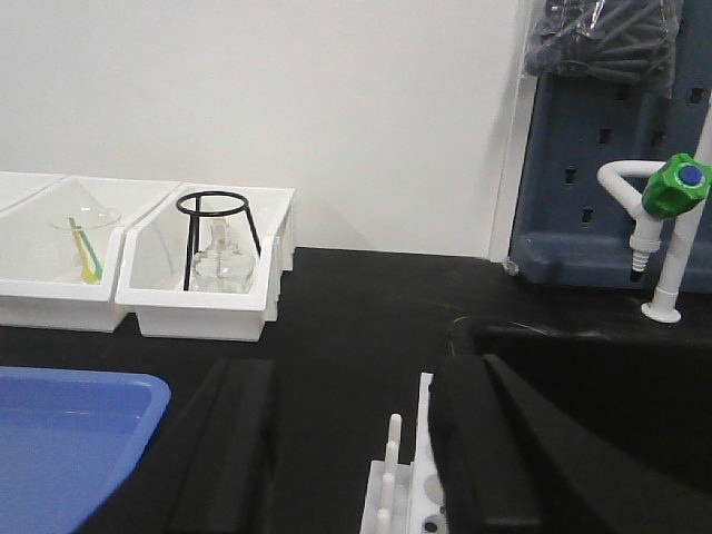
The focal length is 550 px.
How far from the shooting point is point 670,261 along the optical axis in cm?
65.6

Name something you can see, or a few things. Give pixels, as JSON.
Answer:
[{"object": "white pegged plastic rack", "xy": [406, 494]}]

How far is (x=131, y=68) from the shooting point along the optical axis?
2.470 ft

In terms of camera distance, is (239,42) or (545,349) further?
(239,42)

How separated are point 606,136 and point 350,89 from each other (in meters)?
0.34

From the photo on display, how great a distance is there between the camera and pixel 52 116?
786mm

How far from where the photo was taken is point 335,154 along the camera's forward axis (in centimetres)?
78.4

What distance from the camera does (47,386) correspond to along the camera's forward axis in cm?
48.2

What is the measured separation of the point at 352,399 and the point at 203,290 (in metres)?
0.22

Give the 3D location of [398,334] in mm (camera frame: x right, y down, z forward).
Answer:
(48, 90, 629)

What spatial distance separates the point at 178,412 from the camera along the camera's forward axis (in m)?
0.50

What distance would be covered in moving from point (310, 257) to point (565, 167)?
37.2 centimetres

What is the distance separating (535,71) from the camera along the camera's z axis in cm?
64.2

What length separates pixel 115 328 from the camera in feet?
2.01

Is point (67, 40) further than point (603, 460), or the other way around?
point (67, 40)

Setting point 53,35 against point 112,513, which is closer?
point 112,513

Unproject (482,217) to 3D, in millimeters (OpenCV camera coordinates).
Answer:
(183, -55, 810)

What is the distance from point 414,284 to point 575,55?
1.100 feet
